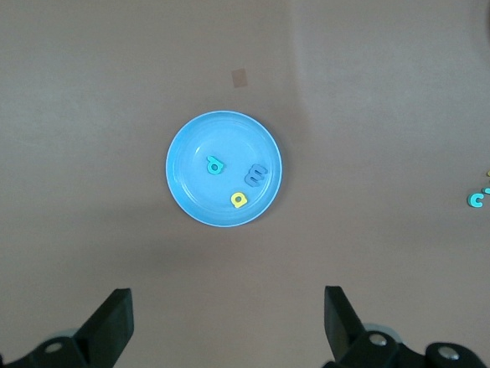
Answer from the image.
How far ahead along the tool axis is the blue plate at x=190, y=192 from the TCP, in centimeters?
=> 40.6
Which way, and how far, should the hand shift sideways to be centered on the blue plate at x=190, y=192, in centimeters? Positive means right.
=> -9.6
